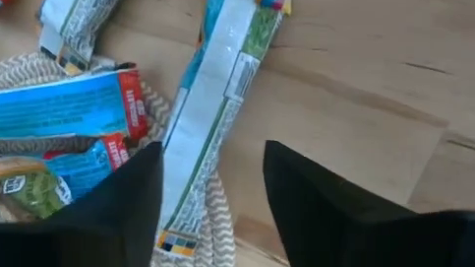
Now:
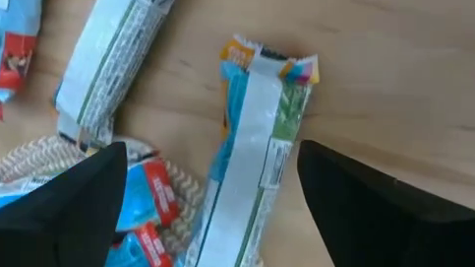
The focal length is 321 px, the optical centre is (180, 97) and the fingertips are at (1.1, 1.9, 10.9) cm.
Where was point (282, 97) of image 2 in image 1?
[255, 17]
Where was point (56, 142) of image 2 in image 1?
[37, 58]
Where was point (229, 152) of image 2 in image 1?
[200, 59]
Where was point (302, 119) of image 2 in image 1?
[270, 44]
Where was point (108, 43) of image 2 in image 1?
out of view
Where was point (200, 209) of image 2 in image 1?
[167, 123]
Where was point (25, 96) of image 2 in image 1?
[10, 12]
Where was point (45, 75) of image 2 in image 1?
out of view
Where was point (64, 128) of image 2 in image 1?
[46, 43]
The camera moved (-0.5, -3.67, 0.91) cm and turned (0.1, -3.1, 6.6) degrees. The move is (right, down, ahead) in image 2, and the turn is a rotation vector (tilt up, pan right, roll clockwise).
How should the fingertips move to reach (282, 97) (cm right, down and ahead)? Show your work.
Match in image 1: (255, 17)
Lens distortion: small
With the camera's turn undone = (255, 17) rotated by (-0.1, 3.1, -6.6) degrees = (264, 7)
Shift in y = 7 − 97 = -90 px
Pixels from centre = 7 − 97 = -90 px
Depth = (focal length × move down − pixels from centre × move ahead) / shift = (321 × (-3.67) − (-90) × 0.91) / (-90) = (-1178.07 − (-81.9)) / (-90) = -1096.17 / (-90) = 12.2 cm
Right of the camera = (x − centre x) × depth / focal length = (282 − 180) × 12.2 / 321 = 3.9 cm
Down from the camera = (y − centre y) × depth / focal length = (97 − 97) × 12.2 / 321 = 0.0 cm
Offset = (right, down, depth) − fingertips = (3.9, 0.0, 12.2) − (1.1, 1.9, 10.9) = (2.8, -1.9, 1.3) cm
Between the fingers? no
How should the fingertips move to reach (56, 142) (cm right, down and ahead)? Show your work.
Match in image 1: (37, 58)
Lens distortion: small
With the camera's turn undone = (37, 58) rotated by (-0.1, 3.1, -6.6) degrees = (54, 75)
Shift in y = 75 − 142 = -67 px
Pixels from centre = 75 − 97 = -22 px
Depth = (focal length × move down − pixels from centre × move ahead) / shift = (321 × (-3.67) − (-22) × 0.91) / (-67) = (-1178.07 − (-20.02)) / (-67) = -1158.05 / (-67) = 17.3 cm
Right of the camera = (x − centre x) × depth / focal length = (56 − 180) × 17.3 / 321 = -6.7 cm
Down from the camera = (y − centre y) × depth / focal length = (142 − 97) × 17.3 / 321 = 2.4 cm
Offset = (right, down, depth) − fingertips = (-6.7, 2.4, 17.3) − (1.1, 1.9, 10.9) = (-7.8, 0.5, 6.4) cm
Between the fingers? no
